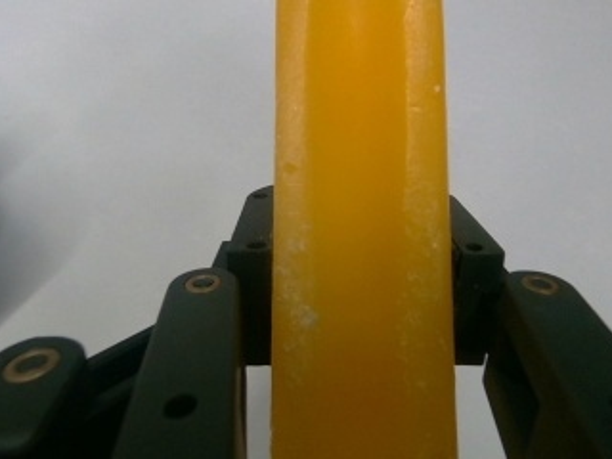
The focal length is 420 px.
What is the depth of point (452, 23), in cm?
23.5
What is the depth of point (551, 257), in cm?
21.6
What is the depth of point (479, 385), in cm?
19.9
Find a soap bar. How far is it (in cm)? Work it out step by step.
Position in the image: (362, 354)
Endpoints: (274, 229), (448, 229)
Span in the image = 448 − 274 = 174 px
Actual span ≈ 3.2 cm
Depth = focal length × actual span ÷ span in the image = 420 × 3.2 ÷ 174 = 7.7 cm
